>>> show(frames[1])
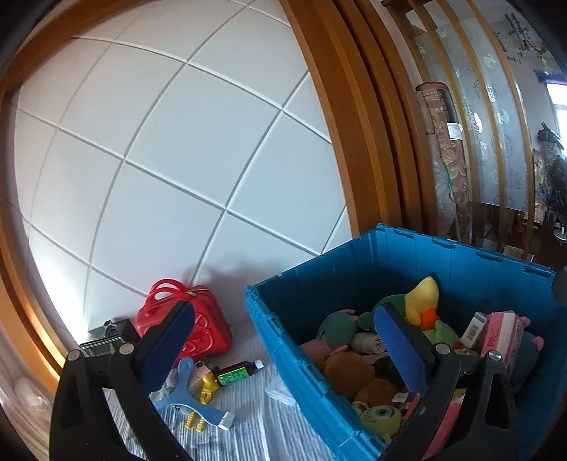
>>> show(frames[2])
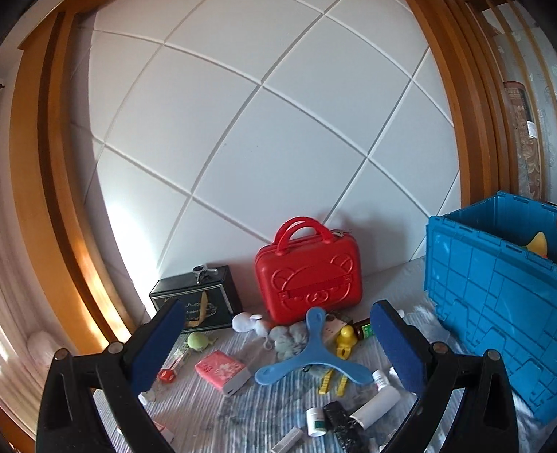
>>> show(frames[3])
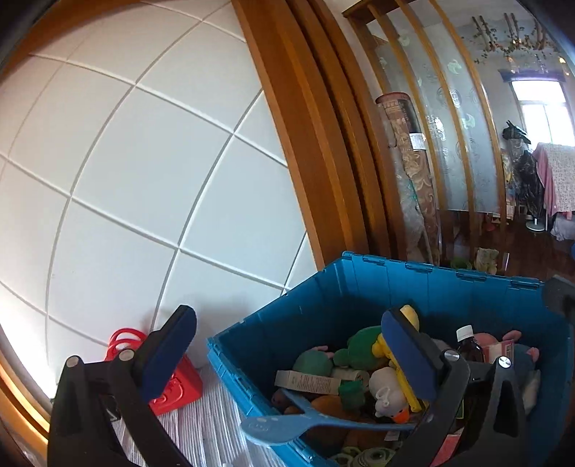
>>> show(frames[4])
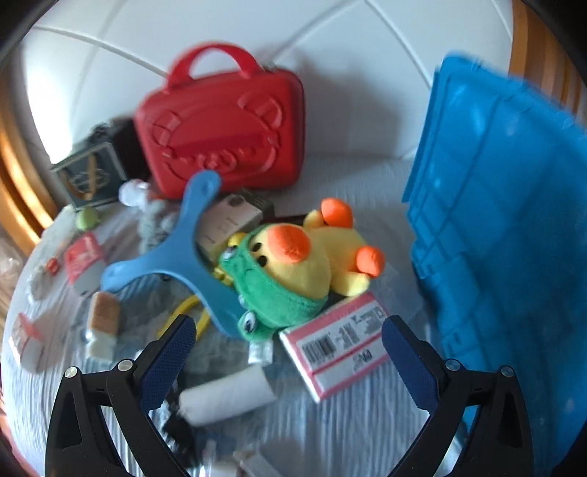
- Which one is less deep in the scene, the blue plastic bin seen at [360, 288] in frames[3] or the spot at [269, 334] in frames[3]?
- the spot at [269, 334] in frames[3]
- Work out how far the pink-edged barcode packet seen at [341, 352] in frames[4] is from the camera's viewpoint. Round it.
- 20 cm
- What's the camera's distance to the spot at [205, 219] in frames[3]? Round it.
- 65 cm
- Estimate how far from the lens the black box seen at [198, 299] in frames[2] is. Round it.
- 63 cm
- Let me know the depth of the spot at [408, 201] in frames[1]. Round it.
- 77 cm
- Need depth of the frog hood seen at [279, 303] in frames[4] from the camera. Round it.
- 21 cm
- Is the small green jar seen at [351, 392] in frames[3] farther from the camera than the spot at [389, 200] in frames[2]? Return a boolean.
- false
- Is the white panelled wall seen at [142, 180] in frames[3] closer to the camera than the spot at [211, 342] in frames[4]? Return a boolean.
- false
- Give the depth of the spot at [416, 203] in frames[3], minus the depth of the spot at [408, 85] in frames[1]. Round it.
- 29 cm
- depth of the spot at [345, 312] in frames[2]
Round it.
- 62 cm
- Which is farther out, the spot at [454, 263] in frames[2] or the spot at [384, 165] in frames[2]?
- the spot at [384, 165] in frames[2]
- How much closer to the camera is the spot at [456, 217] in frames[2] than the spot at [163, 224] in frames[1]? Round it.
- 24 cm
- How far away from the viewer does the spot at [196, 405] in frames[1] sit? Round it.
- 42 cm
